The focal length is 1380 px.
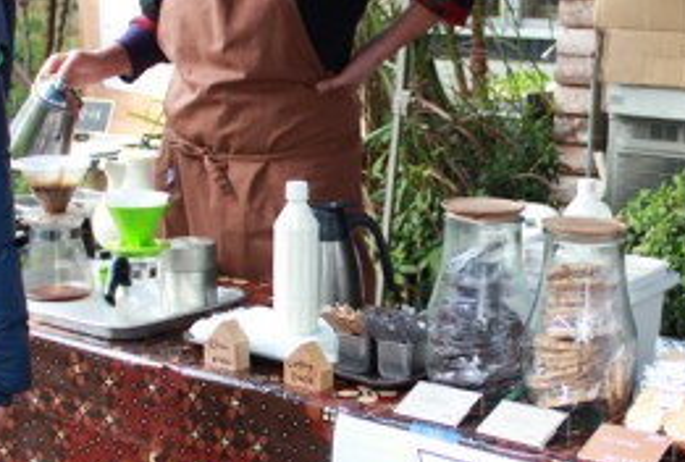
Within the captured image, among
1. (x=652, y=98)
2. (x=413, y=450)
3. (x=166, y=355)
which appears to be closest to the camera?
(x=413, y=450)

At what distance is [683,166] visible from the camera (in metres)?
5.33

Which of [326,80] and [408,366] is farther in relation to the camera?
[326,80]

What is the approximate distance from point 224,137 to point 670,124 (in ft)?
8.63

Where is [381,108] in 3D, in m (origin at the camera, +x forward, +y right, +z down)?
(6.21, 0.18, -0.55)

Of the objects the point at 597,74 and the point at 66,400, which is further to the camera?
the point at 597,74

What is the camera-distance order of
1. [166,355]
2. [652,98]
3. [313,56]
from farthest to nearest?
[652,98], [313,56], [166,355]

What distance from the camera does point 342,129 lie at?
10.9 ft

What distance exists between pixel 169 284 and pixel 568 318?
961 mm

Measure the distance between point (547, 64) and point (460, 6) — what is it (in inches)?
192

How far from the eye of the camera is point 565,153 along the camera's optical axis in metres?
5.84

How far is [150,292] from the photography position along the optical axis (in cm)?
293

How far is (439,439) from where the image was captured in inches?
86.4

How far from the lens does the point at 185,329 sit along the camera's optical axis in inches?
111

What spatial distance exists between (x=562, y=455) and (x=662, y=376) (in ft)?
1.00

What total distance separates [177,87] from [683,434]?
1.67m

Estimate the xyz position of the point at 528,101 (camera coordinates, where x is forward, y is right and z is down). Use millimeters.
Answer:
(6359, 863, -605)

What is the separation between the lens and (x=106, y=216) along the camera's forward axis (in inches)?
115

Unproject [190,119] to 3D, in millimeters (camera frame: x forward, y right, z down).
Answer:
(3264, -346, -257)

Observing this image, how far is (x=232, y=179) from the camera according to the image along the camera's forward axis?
3.24 metres

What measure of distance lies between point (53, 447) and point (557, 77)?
347 cm

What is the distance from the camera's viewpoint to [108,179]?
3.26 m

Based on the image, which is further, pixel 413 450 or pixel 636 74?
pixel 636 74
